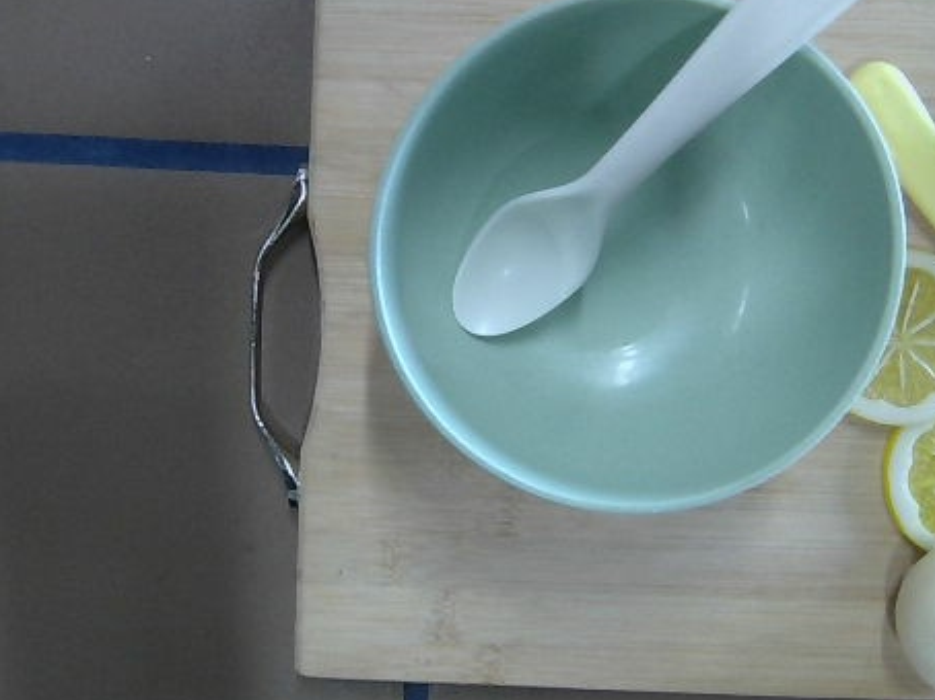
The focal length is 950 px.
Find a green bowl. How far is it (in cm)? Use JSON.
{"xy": [723, 334], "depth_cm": 28.4}
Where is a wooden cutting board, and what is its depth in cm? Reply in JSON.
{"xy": [441, 573], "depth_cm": 32.8}
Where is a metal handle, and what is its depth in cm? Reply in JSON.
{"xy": [285, 453], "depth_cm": 33.4}
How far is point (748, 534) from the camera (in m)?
0.33
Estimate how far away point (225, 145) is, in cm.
33.3
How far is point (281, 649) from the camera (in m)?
0.35
